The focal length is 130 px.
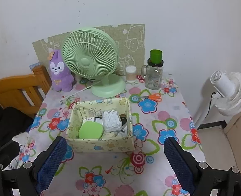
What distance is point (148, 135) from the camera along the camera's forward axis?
1.424 ft

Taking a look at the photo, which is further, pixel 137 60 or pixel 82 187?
pixel 137 60

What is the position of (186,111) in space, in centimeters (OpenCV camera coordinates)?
(28.1, 5.3, 49.7)

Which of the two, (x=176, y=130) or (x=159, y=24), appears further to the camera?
(x=159, y=24)

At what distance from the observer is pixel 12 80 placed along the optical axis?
638 millimetres

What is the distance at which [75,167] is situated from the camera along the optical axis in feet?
1.180

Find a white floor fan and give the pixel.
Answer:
(228, 93)

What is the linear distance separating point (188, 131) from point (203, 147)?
94.7cm

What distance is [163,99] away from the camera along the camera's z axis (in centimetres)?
55.7

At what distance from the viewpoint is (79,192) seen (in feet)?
0.970

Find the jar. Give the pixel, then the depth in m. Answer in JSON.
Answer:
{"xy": [154, 72], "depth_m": 0.540}

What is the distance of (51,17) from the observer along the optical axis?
46.3cm

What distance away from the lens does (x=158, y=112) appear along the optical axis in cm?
50.7

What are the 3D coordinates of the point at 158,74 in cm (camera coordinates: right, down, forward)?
(16.6, -10.4, 54.0)

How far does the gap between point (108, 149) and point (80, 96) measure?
1.113 ft

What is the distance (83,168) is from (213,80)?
0.765 metres

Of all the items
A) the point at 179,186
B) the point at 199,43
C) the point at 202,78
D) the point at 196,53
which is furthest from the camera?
the point at 202,78

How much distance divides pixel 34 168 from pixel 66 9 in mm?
626

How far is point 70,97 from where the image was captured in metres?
0.613
